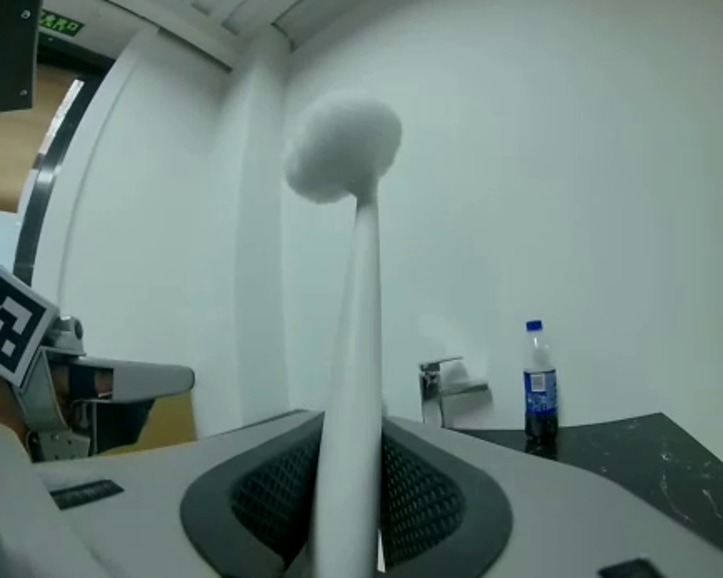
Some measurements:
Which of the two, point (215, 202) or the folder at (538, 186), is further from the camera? I can't spot any folder.
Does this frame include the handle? yes
